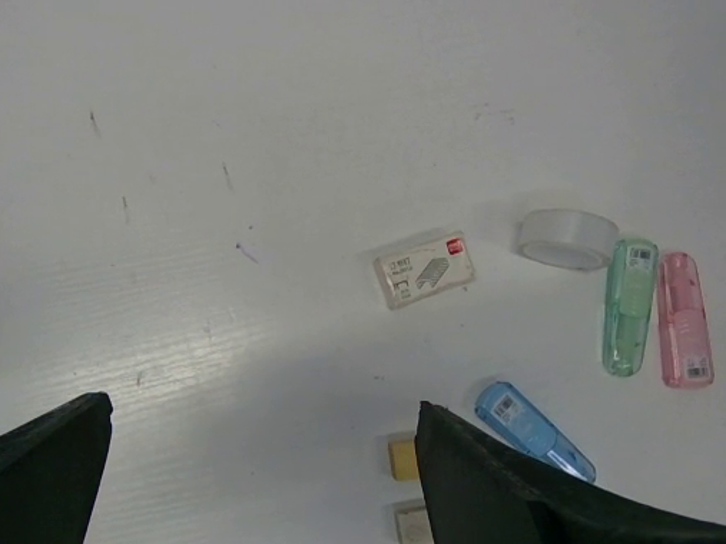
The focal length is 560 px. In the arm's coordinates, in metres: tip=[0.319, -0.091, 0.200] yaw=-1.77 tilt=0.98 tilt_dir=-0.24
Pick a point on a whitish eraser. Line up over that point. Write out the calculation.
Whitish eraser: at (417, 272)
Going straight down, the gripper lands at: (251, 405)
Gap right in the image ≈ 0.095 m
Gap up in the image ≈ 0.078 m
Image right, in the arm's axes = (cos(yaw), sin(yaw)) = (cos(-1.77), sin(-1.77)) = (-0.198, -0.980)
Image up, in the arm's axes = (-sin(yaw), cos(yaw)) = (0.980, -0.198)
Move = gap right · image right + gap up · image up = 0.095 · (-0.198, -0.980) + 0.078 · (0.980, -0.198) = (0.058, -0.109) m
New position = tip + move = (0.319, -0.091) + (0.058, -0.109) = (0.377, -0.200) m
Distance to move = √(0.058² + (-0.109)²) = 0.123 m
Already lined up (within 0.02 m)? 0.123 ≥ 0.02, so no
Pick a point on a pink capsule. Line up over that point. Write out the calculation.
Pink capsule: at (688, 368)
Going straight down, the gripper lands at: (251, 405)
Gap right in the image ≈ 0.265 m
Gap up in the image ≈ 0.025 m
Image right, in the arm's axes = (cos(yaw), sin(yaw)) = (cos(-1.77), sin(-1.77)) = (-0.198, -0.980)
Image up, in the arm's axes = (-sin(yaw), cos(yaw)) = (0.980, -0.198)
Move = gap right · image right + gap up · image up = 0.265 · (-0.198, -0.980) + 0.025 · (0.980, -0.198) = (-0.028, -0.265) m
New position = tip + move = (0.319, -0.091) + (-0.028, -0.265) = (0.291, -0.356) m
Distance to move = √((-0.028)² + (-0.265)²) = 0.266 m
Already lined up (within 0.02 m)? 0.266 ≥ 0.02, so no
